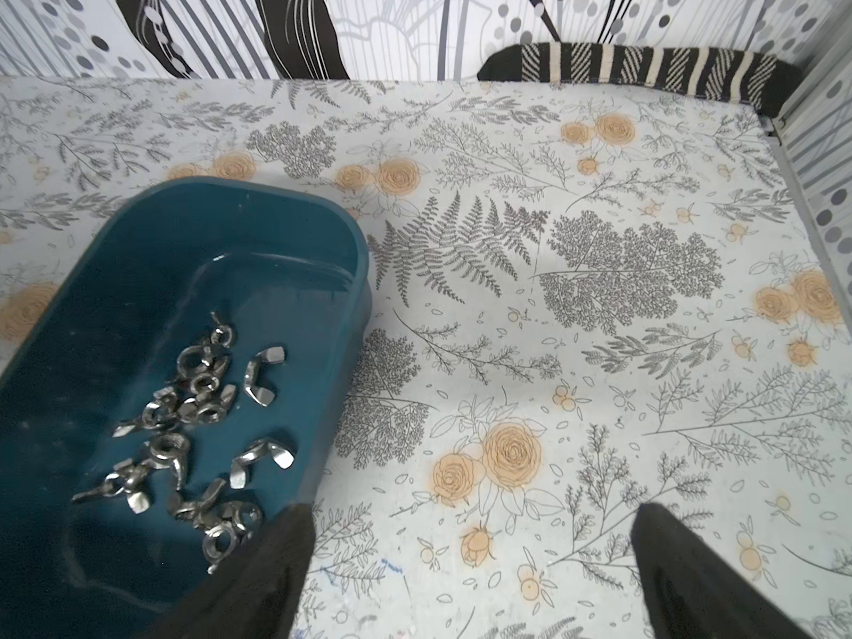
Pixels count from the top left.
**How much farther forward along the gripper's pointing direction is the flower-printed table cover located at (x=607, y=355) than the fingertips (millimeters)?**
165 mm

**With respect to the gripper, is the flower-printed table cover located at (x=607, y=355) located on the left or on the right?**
right

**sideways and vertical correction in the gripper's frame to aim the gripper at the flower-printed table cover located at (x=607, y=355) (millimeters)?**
98 mm right, then 53 mm down

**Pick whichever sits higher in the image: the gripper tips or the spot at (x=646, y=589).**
the gripper tips

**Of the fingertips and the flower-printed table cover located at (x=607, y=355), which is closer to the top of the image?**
the flower-printed table cover located at (x=607, y=355)

